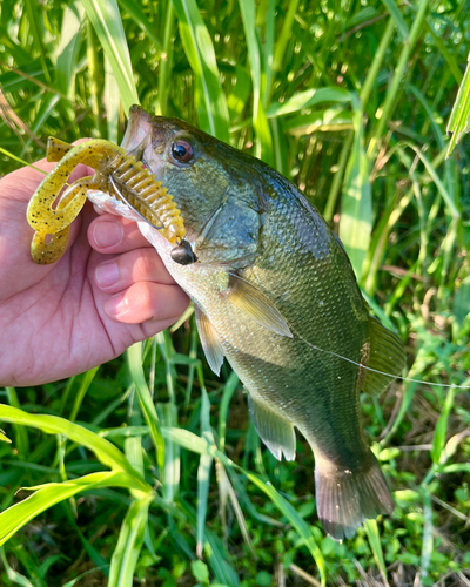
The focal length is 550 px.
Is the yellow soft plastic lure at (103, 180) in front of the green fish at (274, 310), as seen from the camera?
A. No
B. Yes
B
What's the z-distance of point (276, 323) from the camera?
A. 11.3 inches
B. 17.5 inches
A
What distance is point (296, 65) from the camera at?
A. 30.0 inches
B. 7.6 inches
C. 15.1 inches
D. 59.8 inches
C
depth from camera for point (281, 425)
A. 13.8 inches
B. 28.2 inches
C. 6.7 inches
A
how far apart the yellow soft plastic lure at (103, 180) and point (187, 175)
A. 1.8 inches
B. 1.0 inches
A
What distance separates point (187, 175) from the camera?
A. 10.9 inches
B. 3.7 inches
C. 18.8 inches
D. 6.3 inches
A
